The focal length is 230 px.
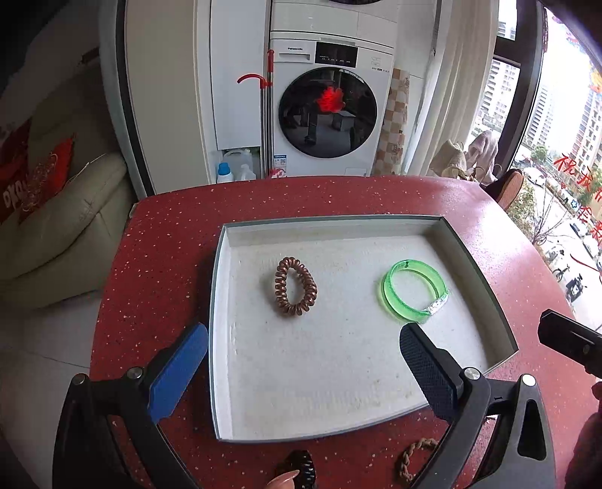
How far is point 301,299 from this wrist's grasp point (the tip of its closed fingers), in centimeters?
9.3

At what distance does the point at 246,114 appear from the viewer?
3.052ft

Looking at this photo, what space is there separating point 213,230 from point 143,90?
711mm

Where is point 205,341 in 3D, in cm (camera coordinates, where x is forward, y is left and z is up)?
(10.6, 5.0, -4.3)

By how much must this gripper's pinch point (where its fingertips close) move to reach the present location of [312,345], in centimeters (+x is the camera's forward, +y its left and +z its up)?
(6.3, -0.8, -4.3)

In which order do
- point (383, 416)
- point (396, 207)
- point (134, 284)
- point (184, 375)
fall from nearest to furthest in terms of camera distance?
1. point (184, 375)
2. point (383, 416)
3. point (134, 284)
4. point (396, 207)

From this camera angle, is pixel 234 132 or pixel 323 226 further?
pixel 234 132

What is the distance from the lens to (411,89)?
3.316 ft

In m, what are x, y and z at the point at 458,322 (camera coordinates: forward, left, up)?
(0.210, -0.173, -0.072)

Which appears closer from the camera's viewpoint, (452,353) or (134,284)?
(452,353)

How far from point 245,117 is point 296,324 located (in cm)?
107.1

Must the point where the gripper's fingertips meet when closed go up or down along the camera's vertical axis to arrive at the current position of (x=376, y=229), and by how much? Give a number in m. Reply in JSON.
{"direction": "up", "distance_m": 0.070}

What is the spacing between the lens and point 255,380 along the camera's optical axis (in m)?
0.170

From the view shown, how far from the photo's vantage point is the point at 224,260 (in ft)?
0.758

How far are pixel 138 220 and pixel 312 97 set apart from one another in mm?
954

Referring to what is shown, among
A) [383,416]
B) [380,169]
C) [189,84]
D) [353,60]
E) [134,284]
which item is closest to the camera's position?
[383,416]

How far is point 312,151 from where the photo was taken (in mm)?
1113

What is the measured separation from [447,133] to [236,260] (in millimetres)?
1162

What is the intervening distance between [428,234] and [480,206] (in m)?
0.233

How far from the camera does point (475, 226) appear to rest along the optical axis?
0.337m

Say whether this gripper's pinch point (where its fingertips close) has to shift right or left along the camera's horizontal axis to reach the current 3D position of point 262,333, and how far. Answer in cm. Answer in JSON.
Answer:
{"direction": "left", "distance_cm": 3.7}

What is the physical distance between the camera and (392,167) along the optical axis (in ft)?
4.226

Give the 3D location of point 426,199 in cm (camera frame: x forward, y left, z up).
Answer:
(37.2, -22.4, 10.6)

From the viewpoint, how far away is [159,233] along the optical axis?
11.10 inches

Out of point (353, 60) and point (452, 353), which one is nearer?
point (452, 353)

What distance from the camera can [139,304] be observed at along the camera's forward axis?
0.209 m

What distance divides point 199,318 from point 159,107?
78.4 cm
